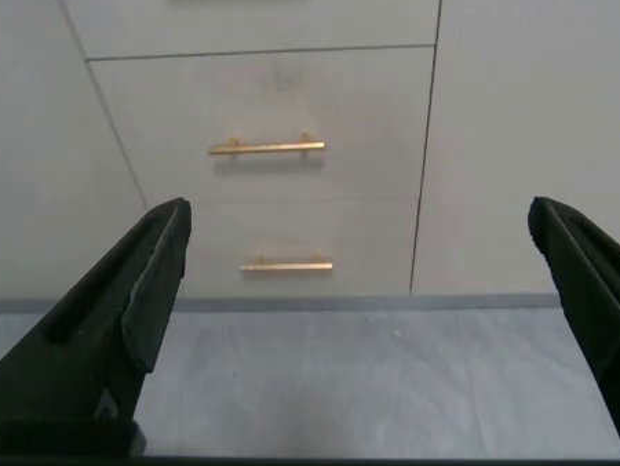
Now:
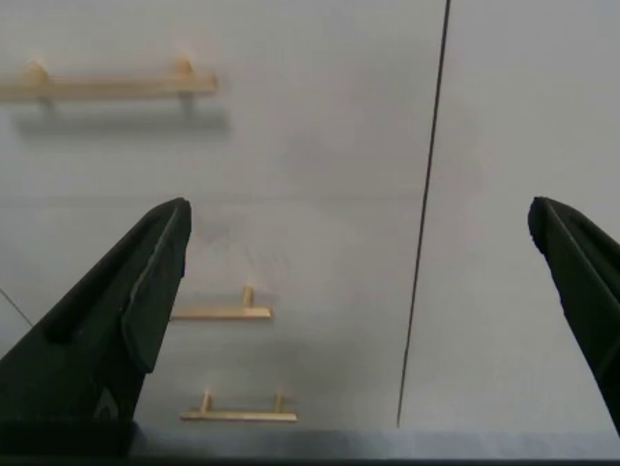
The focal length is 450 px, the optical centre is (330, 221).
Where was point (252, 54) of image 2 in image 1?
out of view
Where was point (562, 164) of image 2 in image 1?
[534, 16]
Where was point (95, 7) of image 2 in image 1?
out of view
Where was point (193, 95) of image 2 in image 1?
out of view
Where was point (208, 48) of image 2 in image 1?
out of view
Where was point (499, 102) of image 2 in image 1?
out of view
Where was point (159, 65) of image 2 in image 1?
out of view
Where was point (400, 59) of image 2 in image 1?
out of view
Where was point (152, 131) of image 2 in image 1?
out of view
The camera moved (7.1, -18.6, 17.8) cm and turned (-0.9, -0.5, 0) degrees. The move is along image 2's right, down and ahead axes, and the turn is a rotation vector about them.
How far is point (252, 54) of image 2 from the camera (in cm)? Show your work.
Same point in image 1: out of view, so can't triangulate
Estimated depth ≈ 23.9 cm
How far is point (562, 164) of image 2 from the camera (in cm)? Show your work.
Same point in image 1: (534, 16)
Lens distortion: small
With the camera's turn undone = (534, 16) rotated by (0.9, 0.5, 0) degrees = (540, 7)
Parallax in y = 7 - 164 = -157 px
Pixels from centre = 7 - 221 = -214 px
Depth = (focal length · move down - pixels from centre · move ahead) / parallax = (450 · (-18.6) - (-214) · 17.8) / (-157) = (-8370 - (-3809.2)) / (-157) = -4560.8 / (-157) = 29.0 cm
